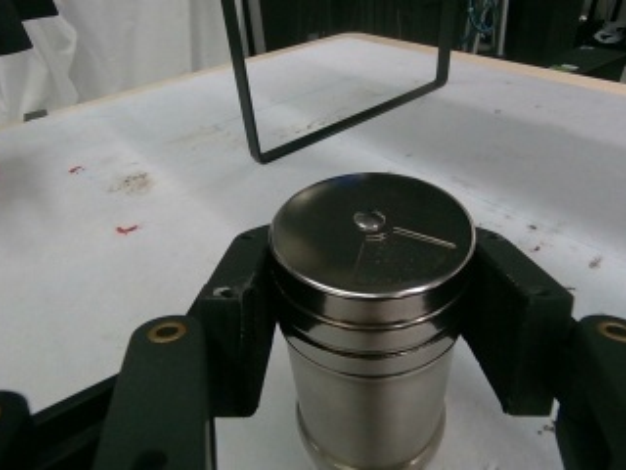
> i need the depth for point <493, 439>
Its depth is about 12.5 centimetres.
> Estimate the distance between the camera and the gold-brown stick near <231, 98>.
I don't see a gold-brown stick.
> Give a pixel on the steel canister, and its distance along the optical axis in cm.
<372, 324>, 6.7 centimetres
